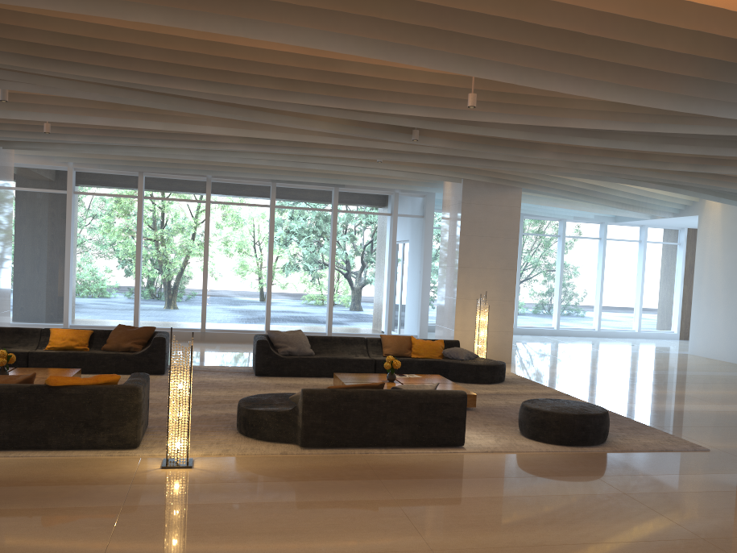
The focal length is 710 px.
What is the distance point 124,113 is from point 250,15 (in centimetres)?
490

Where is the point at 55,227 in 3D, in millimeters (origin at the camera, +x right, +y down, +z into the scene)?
(-6469, -1002, 14992)

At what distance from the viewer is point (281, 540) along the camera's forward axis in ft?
15.0

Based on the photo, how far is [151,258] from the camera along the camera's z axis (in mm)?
15393

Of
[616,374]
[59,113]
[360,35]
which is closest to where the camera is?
[360,35]

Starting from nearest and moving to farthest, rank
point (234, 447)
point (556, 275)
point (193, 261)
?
point (234, 447), point (193, 261), point (556, 275)

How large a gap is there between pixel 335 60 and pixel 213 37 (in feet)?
4.07

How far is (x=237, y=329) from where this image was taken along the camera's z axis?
51.8 feet

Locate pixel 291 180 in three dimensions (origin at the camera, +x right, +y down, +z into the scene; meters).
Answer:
(-1.62, -2.01, 15.10)

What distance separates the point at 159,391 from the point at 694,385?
899cm

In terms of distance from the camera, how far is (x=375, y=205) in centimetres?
1637

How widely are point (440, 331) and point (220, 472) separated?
367 inches

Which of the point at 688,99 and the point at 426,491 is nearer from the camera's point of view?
the point at 426,491

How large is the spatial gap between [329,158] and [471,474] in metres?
7.28

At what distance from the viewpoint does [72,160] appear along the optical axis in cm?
1472

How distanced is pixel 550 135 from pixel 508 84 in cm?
163

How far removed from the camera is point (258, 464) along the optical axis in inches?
247

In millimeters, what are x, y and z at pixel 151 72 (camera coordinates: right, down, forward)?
(-2188, -2044, 7334)

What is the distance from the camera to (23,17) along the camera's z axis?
21.3 feet

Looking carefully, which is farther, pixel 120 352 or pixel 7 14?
pixel 120 352

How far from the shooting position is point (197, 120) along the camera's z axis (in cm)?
983

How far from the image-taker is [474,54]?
6.02 metres
